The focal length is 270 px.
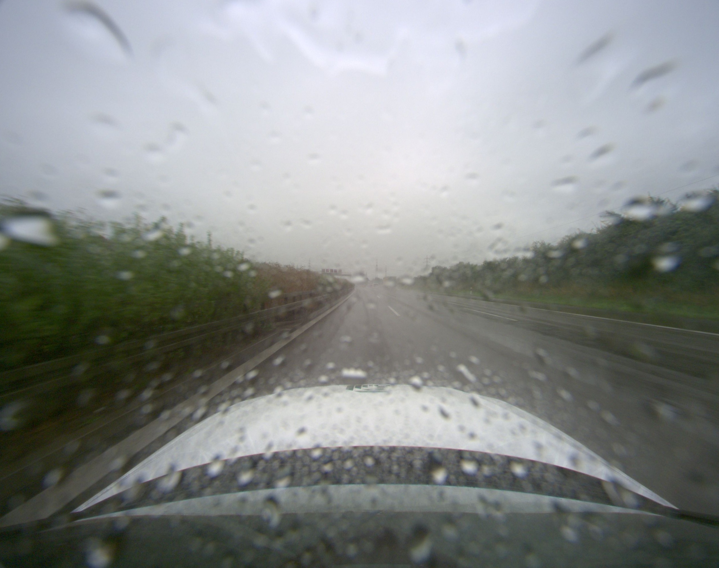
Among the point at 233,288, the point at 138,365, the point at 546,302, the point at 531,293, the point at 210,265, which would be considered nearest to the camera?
the point at 138,365

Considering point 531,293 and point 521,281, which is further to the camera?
point 521,281

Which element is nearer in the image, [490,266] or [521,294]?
[521,294]

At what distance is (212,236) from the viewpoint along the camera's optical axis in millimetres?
5769

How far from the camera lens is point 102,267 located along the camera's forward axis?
3.05m

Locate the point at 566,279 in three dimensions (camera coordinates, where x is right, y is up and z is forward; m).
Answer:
(18.98, 0.23, 25.23)

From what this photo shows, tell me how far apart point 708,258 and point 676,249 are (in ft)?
6.45

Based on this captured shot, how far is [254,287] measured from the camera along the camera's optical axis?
7.14 meters

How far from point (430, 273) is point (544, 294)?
5093 centimetres

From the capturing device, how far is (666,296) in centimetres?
1551

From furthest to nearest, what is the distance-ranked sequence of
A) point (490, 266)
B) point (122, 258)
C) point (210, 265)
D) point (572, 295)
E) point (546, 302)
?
point (490, 266), point (572, 295), point (546, 302), point (210, 265), point (122, 258)

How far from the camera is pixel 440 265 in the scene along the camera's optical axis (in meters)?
68.8

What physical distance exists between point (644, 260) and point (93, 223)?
28393 mm

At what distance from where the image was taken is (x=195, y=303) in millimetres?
4877

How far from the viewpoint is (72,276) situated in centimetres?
277

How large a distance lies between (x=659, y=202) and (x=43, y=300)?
27.5 meters

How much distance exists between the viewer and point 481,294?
1302 inches

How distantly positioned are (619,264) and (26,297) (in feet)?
97.4

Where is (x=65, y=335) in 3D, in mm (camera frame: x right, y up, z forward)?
(-3025, -528, 2718)

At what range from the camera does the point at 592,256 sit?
23.3m

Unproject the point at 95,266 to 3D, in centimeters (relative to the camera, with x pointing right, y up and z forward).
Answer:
(-298, 17, 298)

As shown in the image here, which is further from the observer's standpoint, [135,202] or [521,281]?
[521,281]

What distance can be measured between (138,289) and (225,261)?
2644mm
